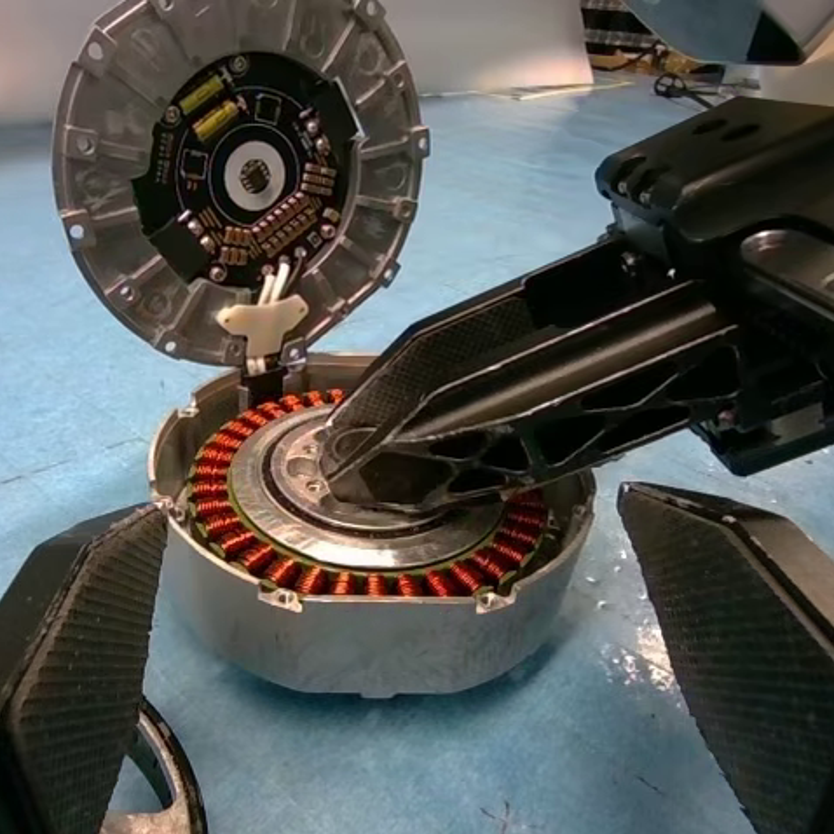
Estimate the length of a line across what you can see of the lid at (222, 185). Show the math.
Actual size ≈ 8.0 cm
Opposite edges: (54, 185), (417, 185)
Apparent size = 417 − 54 = 363 px
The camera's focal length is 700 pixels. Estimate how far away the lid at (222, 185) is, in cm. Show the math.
Depth = focal length × actual size ÷ apparent size = 700 × 8.0 ÷ 363 = 15.4 cm
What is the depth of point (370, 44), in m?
0.144
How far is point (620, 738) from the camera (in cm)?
12.8
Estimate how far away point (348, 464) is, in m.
0.137
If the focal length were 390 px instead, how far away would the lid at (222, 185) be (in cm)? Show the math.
Depth = focal length × actual size ÷ apparent size = 390 × 8.0 ÷ 363 = 8.6 cm
